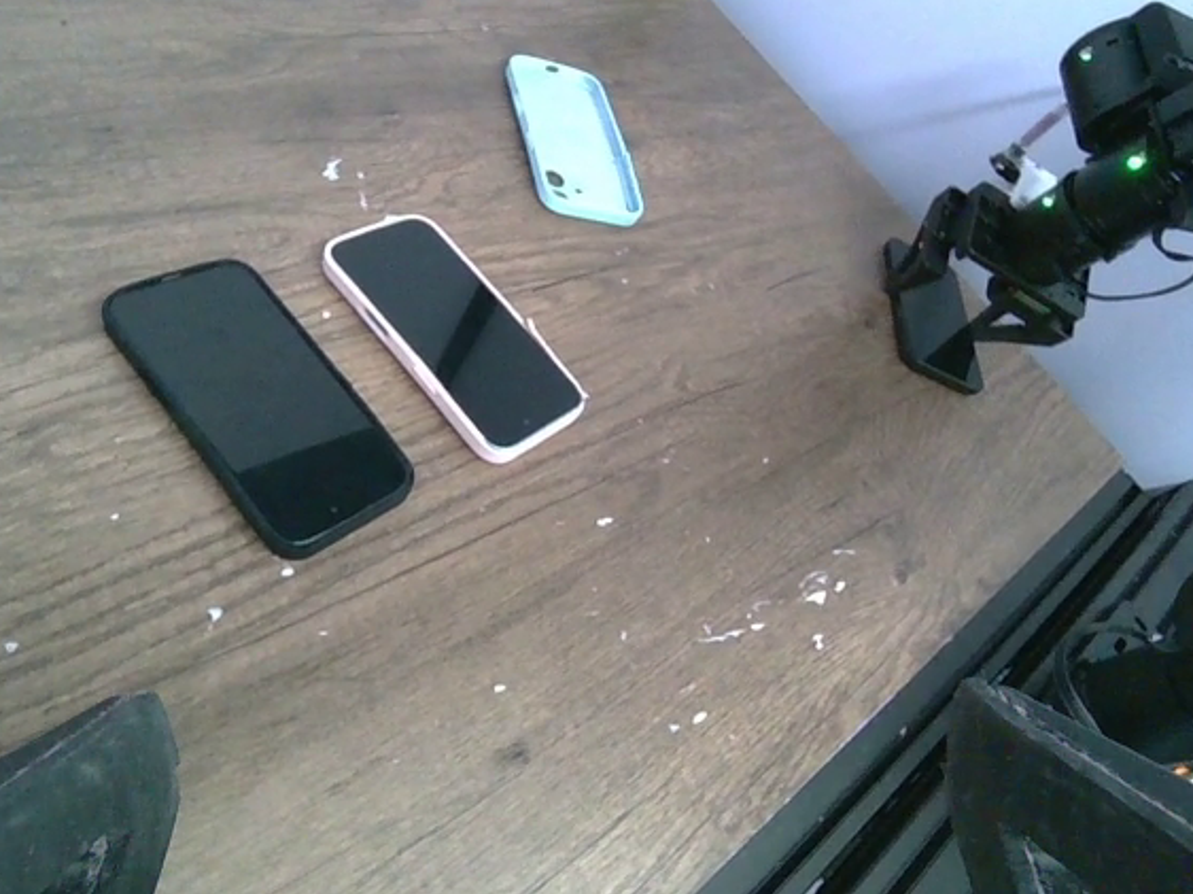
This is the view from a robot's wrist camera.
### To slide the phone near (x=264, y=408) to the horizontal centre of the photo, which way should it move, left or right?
right

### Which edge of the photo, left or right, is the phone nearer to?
left

